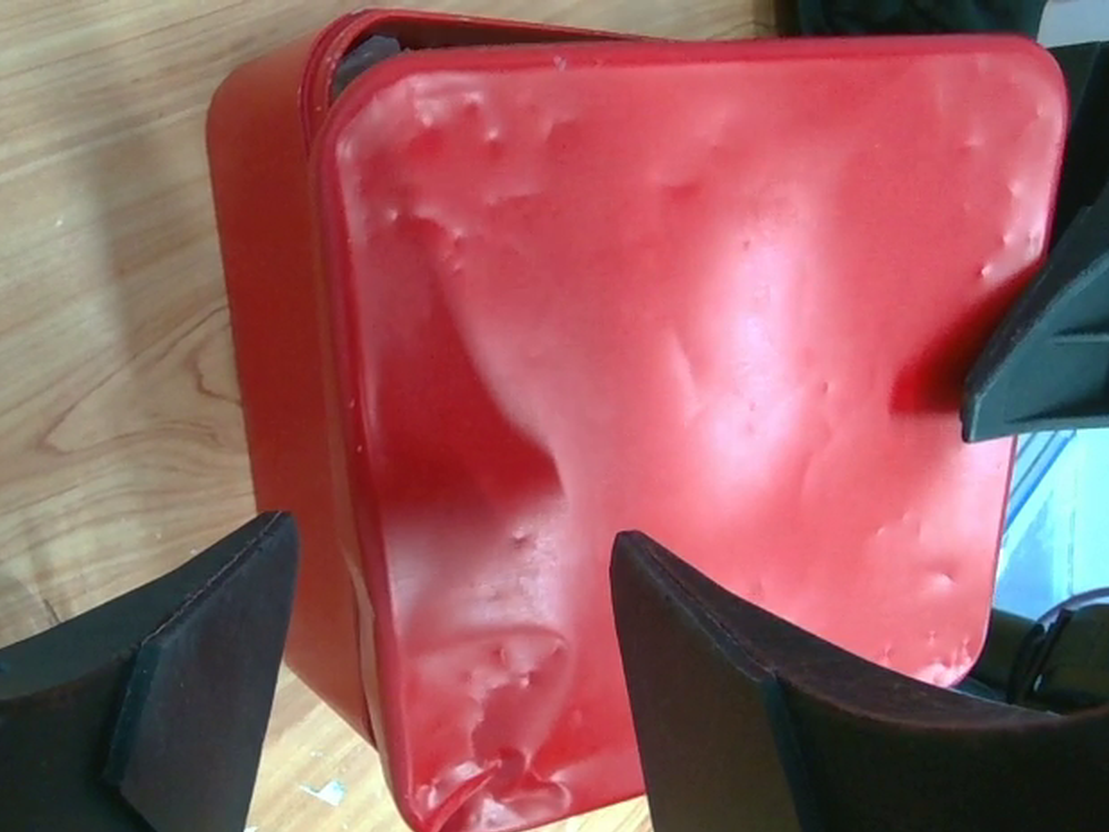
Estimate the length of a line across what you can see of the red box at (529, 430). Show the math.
Actual size: about 20.7 cm
Endpoints: (245, 419), (1011, 450)
Size in the image = sqrt((1011 - 245)^2 + (450 - 419)^2) = 767 px
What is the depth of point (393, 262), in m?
0.140
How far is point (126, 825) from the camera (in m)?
0.076
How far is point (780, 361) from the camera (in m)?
0.175
